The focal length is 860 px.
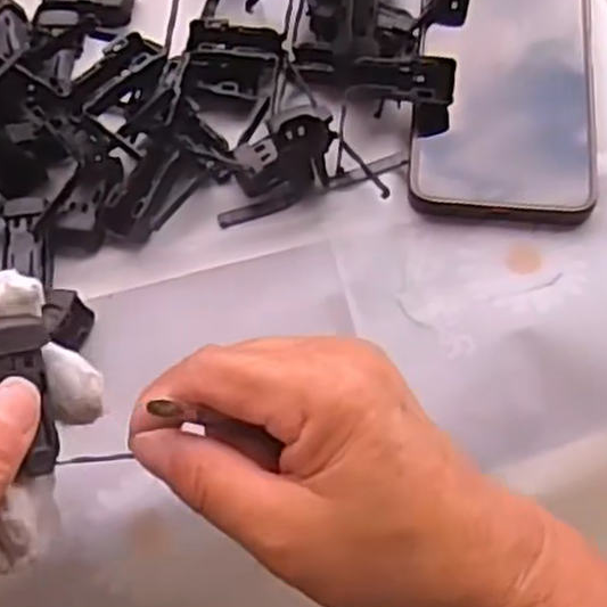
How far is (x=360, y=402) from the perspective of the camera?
0.787ft

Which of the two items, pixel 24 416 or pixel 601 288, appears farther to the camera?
pixel 601 288

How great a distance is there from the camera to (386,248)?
36.4cm

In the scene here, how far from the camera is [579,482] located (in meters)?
0.326

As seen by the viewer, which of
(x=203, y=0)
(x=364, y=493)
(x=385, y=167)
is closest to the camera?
(x=364, y=493)

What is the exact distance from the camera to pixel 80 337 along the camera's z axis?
34.5cm

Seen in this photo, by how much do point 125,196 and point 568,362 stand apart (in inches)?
7.61

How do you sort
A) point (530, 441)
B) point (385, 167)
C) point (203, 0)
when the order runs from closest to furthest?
point (530, 441) → point (385, 167) → point (203, 0)

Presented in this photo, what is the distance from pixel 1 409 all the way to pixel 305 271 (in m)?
0.150

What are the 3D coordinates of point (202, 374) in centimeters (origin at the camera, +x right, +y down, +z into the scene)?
(-3.0, 2.1, 25.1)

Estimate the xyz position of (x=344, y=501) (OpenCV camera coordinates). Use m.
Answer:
(0.011, 0.054, 0.236)

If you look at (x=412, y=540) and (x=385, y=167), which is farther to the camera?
(x=385, y=167)

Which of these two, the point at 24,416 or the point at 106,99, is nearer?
the point at 24,416

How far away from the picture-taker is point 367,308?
0.349 metres

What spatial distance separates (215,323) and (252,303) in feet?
0.057

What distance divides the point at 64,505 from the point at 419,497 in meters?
0.144

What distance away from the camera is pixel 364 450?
0.237 m

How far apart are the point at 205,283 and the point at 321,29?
139 mm

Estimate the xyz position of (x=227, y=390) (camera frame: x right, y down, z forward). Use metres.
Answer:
(-0.022, 0.025, 0.250)

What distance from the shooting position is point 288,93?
0.398 meters

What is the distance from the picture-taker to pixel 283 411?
0.243 meters

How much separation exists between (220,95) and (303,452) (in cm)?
20.6

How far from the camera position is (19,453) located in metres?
0.242
